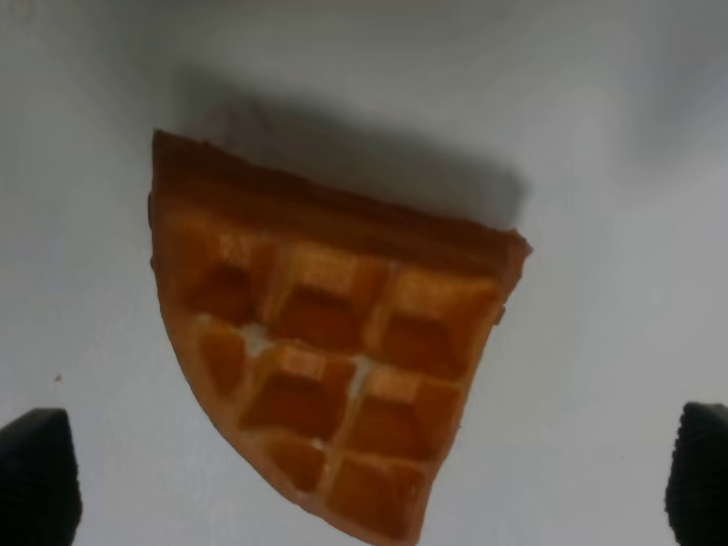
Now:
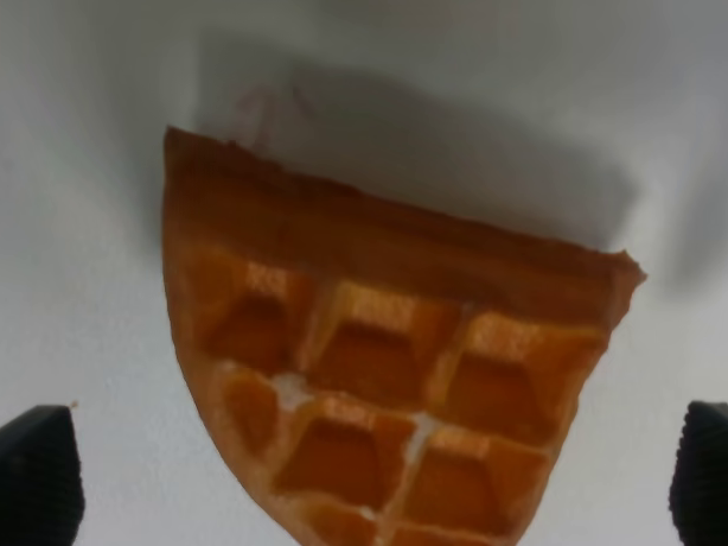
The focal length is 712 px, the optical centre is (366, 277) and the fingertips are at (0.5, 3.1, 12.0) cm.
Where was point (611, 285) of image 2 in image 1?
[505, 254]
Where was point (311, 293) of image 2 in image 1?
[271, 257]
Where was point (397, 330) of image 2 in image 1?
[340, 293]
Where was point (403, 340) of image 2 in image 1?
[345, 301]
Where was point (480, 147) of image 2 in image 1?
[403, 153]
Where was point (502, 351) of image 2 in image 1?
[424, 311]
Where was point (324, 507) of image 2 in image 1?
[282, 440]
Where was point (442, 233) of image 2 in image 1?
[374, 214]
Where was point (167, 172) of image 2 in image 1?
[155, 165]
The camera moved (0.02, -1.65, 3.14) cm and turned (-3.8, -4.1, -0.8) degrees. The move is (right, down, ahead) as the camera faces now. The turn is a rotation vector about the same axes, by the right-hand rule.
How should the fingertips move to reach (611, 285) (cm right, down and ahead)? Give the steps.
Same point in image 1: (505, 254)
Lens distortion: small
Corrected for the turn = (505, 254) rotated by (3.8, 4.1, 0.8) degrees = (560, 208)
Parallax in y = 208 − 285 = -77 px
Pixels from centre = 208 − 277 = -69 px
Depth = (focal length × move down − pixels from centre × move ahead) / parallax = (712 × (-1.65) − (-69) × 3.14) / (-77) = (-1174.8 − (-216.66)) / (-77) = -958.14 / (-77) = 12.4 cm
Right of the camera = (x − centre x) × depth / focal length = (611 − 366) × 12.4 / 712 = 4.3 cm
Down from the camera = (y − centre y) × depth / focal length = (285 − 277) × 12.4 / 712 = 0.1 cm
From the fingertips = (right, down, depth) − fingertips = (4.3, 0.1, 12.4) − (0.5, 3.1, 12.0) = (3.8, -3.0, 0.4) cm
Would closing now pinch that exact spot? no
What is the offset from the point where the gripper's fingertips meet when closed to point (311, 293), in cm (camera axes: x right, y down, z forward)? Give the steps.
Same point in image 1: (271, 257)
Lens distortion: small
Corrected for the turn = (271, 257) rotated by (3.8, 4.1, 0.8) degrees = (323, 209)
Parallax in y = 209 − 293 = -84 px
Pixels from centre = 209 − 277 = -68 px
Depth = (focal length × move down − pixels from centre × move ahead) / parallax = (712 × (-1.65) − (-68) × 3.14) / (-84) = (-1174.8 − (-213.52)) / (-84) = -961.28 / (-84) = 11.4 cm
Right of the camera = (x − centre x) × depth / focal length = (311 − 366) × 11.4 / 712 = -0.9 cm
Down from the camera = (y − centre y) × depth / focal length = (293 − 277) × 11.4 / 712 = 0.3 cm
From the fingertips = (right, down, depth) − fingertips = (-0.9, 0.3, 11.4) − (0.5, 3.1, 12.0) = (-1.4, -2.8, -0.6) cm
Would closing now pinch that exact spot? no
